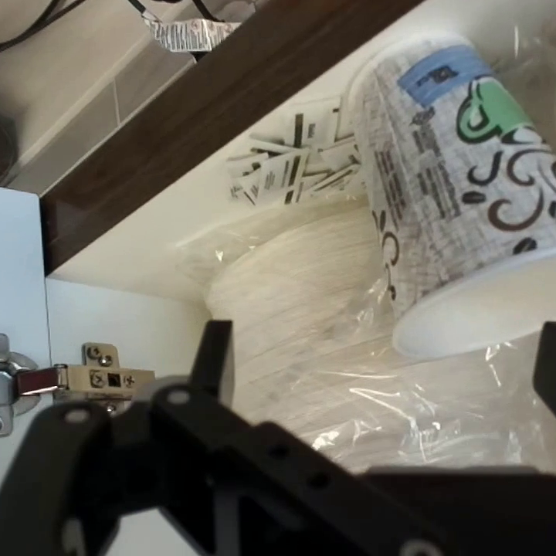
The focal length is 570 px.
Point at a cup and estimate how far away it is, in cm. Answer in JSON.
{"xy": [505, 255], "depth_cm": 17.5}
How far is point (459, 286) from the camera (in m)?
0.179
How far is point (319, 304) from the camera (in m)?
0.320
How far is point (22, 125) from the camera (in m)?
1.151
